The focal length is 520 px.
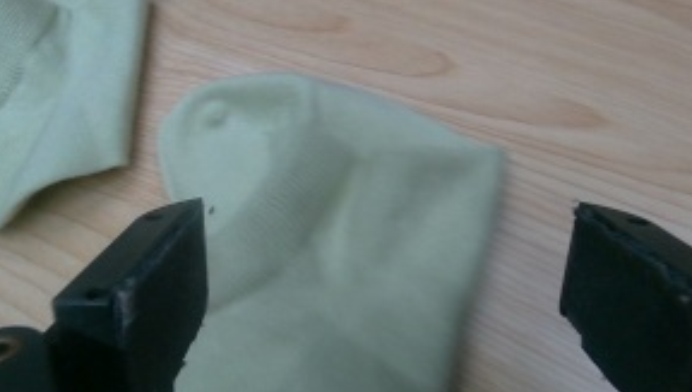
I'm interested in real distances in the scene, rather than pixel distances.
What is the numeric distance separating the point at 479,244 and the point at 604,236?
59 mm

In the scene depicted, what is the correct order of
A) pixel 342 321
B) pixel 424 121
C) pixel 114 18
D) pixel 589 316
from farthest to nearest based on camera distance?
1. pixel 114 18
2. pixel 424 121
3. pixel 342 321
4. pixel 589 316

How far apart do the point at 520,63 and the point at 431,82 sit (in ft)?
0.10

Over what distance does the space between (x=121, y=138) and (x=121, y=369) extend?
112 mm

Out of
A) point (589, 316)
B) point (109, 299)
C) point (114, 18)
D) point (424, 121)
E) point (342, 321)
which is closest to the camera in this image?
point (109, 299)

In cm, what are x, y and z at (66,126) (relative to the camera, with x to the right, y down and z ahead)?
(-8.8, -2.2, 16.1)

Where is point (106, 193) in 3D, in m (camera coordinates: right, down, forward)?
(-0.076, -0.001, 0.164)

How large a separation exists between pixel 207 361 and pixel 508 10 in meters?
0.15

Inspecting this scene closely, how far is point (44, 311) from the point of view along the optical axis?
0.15 m

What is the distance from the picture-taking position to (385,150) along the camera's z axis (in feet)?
0.53

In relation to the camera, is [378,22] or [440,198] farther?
[378,22]

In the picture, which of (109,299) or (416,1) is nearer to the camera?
(109,299)

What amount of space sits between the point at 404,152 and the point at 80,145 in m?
0.10

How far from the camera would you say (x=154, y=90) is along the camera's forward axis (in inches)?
7.21

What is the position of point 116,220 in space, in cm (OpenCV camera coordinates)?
(-7.1, 0.7, 15.9)

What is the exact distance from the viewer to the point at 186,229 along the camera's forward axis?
0.290ft

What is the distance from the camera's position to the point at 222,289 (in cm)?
14.6

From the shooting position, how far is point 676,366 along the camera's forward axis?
0.07 metres

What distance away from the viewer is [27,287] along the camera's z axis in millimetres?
151

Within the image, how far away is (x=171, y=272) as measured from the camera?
0.268 feet

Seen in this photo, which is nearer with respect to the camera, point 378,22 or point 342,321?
point 342,321

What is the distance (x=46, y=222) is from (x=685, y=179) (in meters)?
0.19

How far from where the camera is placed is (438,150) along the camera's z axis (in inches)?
6.31
